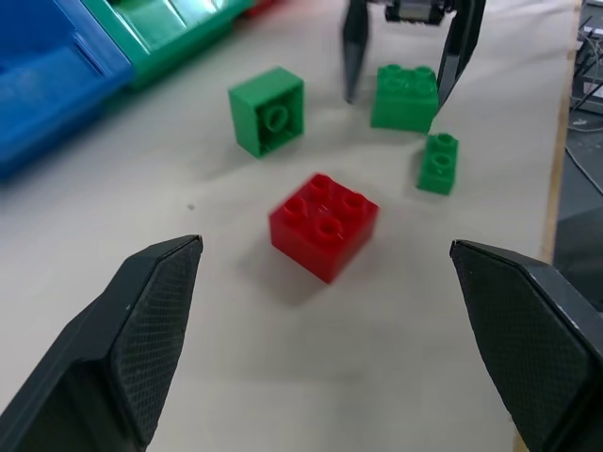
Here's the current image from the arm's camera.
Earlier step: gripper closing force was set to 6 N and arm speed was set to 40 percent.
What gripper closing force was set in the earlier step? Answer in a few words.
6 N

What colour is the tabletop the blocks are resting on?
The tabletop is white.

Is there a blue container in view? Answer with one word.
Yes

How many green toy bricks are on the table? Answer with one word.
Three

What is the distance between the camera and the spot at [322, 223]? In mm, please. Digits only.
138

Out of the point at [520, 366] and the point at [313, 220], which is closer in?
point at [520, 366]

Taking depth into account, what's the distance between the spot at [322, 223] and the point at [134, 405]? In mm, please. Digits only.
89

the point at [133, 354] or the point at [453, 174] nearer to camera
point at [133, 354]

